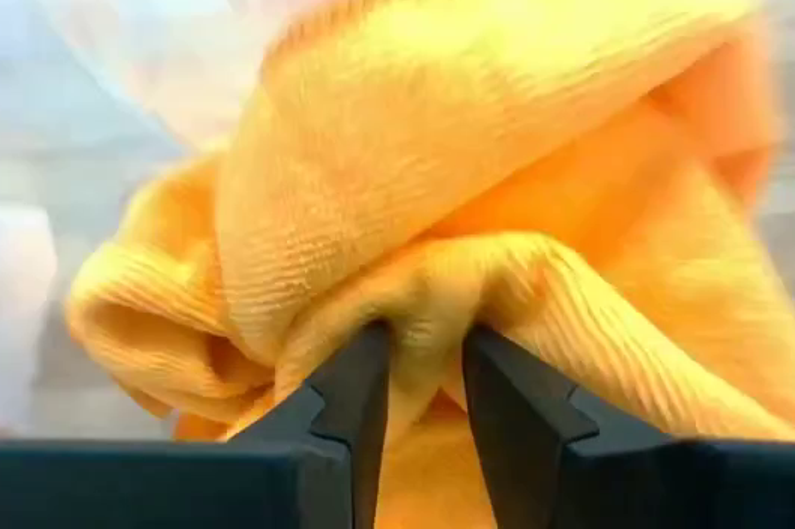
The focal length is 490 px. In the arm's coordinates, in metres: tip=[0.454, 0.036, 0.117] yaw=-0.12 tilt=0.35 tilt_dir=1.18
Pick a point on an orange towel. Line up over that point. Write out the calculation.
Orange towel: pixel (474, 214)
Spot straight below the gripper: (431, 347)
Gap right in the picture ~ 0.007 m
Gap up in the picture ~ 0.029 m
Picture right, in the arm's axes = (cos(yaw), sin(yaw)) = (cos(-0.12), sin(-0.12)) = (0.993, -0.120)
Picture up, in the arm's axes = (-sin(yaw), cos(yaw)) = (0.120, 0.993)
Move = gap right * picture right + gap up * picture up = 0.007 * (0.993, -0.120) + 0.029 * (0.120, 0.993) = (0.010, 0.028) m
Target = tip + move = (0.454, 0.036) + (0.010, 0.028) = (0.464, 0.064) m
Length of the move = sqrt(0.010**2 + 0.028**2) = 0.030 m
Lined up already (within 0.02 m)? 0.030 >= 0.02, so no
